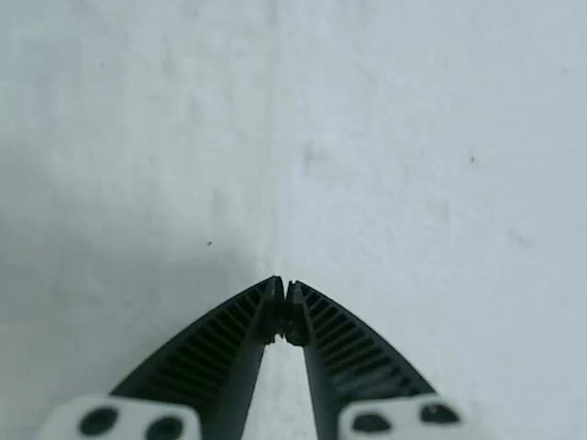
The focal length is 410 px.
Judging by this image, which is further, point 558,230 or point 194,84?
point 558,230

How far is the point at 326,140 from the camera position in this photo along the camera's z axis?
0.547ft

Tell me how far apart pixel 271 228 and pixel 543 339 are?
0.16 metres

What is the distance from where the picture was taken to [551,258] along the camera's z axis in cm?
21.5

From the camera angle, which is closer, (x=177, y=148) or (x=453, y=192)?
(x=177, y=148)

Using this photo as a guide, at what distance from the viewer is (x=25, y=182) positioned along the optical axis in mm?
123

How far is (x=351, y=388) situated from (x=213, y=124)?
3.98 inches

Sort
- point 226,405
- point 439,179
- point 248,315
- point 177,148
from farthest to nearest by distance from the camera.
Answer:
point 439,179 → point 177,148 → point 248,315 → point 226,405

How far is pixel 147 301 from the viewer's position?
0.445ft

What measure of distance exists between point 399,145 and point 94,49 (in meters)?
0.12

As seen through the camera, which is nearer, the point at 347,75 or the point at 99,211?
the point at 99,211

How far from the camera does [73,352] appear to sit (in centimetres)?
12.8

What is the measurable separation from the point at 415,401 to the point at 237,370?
3.9 cm

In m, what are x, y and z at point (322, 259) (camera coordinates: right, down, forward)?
(0.008, 0.016, 0.163)

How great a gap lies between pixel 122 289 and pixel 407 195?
120 mm

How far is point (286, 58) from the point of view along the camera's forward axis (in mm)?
160

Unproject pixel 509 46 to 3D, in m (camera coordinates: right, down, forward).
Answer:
(0.104, -0.088, 0.210)

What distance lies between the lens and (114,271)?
0.13 metres

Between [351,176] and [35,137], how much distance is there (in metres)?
0.11

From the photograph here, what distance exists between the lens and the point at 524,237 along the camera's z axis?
0.21 meters

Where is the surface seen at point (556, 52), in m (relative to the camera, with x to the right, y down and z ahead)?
(0.136, -0.090, 0.222)

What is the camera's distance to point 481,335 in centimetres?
19.5

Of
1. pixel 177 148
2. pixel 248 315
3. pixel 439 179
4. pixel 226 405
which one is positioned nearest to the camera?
pixel 226 405
